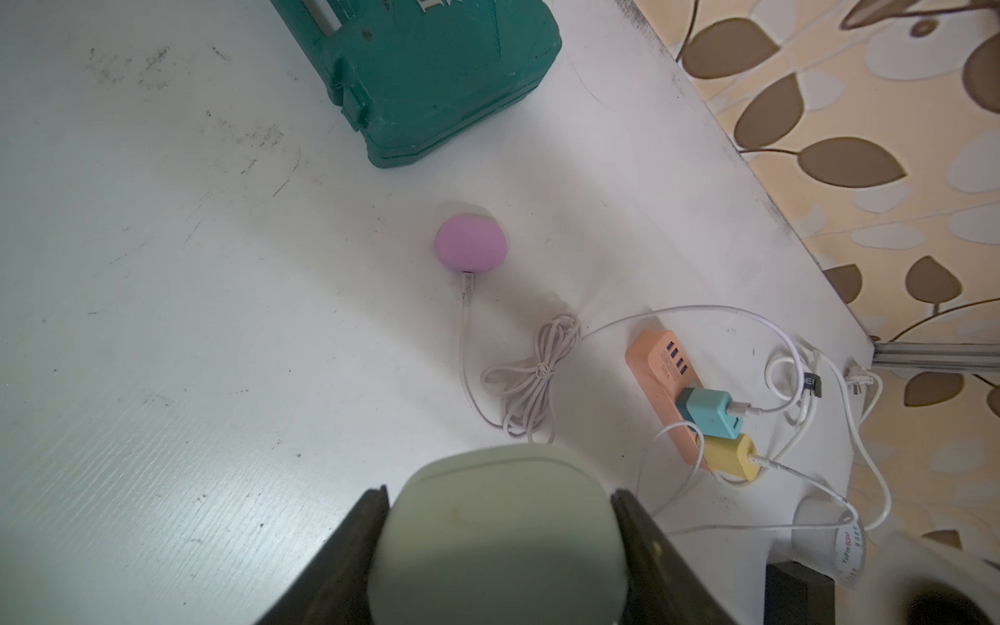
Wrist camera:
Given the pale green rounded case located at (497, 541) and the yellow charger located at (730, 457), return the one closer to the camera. The pale green rounded case.
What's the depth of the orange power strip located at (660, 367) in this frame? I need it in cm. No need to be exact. 36 cm.
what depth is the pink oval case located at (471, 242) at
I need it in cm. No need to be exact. 28 cm.
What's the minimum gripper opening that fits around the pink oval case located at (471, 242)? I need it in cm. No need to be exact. 6 cm.
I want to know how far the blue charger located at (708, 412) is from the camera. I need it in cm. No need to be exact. 33 cm.
